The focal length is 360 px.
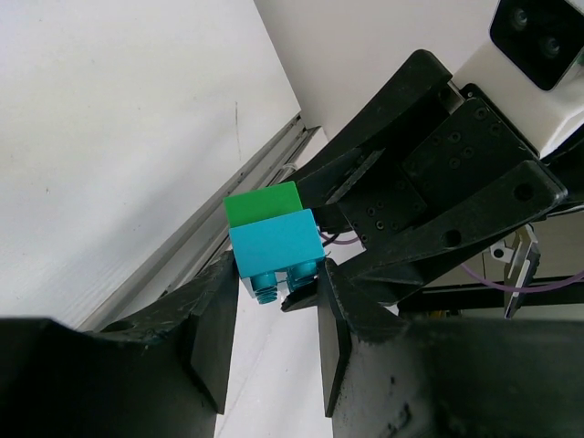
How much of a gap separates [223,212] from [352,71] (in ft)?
1.404

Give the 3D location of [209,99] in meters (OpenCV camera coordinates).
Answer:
(-0.119, -0.178, 0.516)

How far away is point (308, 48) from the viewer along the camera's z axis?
2.408 ft

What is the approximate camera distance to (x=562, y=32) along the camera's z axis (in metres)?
0.137

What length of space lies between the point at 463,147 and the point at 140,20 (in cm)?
42.7

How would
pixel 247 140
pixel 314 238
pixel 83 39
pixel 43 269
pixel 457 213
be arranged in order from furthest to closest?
pixel 247 140
pixel 83 39
pixel 43 269
pixel 457 213
pixel 314 238

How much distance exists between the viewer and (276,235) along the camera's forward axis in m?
0.134

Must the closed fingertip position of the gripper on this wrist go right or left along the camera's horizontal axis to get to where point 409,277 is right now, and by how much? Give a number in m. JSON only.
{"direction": "right", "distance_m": 0.067}

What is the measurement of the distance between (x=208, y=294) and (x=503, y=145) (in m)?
0.143

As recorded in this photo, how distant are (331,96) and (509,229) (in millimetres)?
684

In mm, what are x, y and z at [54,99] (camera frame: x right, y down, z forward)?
(-220, -113, 327)

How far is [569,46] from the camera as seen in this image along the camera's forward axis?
137 mm

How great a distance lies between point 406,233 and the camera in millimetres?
161

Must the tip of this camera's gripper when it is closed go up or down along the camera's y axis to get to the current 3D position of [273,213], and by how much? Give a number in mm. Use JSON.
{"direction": "up", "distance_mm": 20}

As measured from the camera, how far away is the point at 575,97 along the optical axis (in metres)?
0.148

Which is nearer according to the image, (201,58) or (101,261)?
(101,261)

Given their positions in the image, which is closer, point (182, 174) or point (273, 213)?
point (273, 213)

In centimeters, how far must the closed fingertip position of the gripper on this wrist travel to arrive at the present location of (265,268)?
2.0

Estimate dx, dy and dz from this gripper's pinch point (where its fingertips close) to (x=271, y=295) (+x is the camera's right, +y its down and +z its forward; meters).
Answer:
(-0.003, 0.015, 0.005)

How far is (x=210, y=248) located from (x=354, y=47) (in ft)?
1.634

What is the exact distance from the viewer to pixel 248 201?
0.467ft

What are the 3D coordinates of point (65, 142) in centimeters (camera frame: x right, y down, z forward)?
(-21.1, -7.4, 33.0)

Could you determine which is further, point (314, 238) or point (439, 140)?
point (439, 140)

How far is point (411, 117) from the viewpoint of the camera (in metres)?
0.178

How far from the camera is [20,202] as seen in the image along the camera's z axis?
291mm

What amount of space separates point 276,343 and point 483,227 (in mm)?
452

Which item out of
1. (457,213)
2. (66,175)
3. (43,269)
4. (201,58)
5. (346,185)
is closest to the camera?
(457,213)
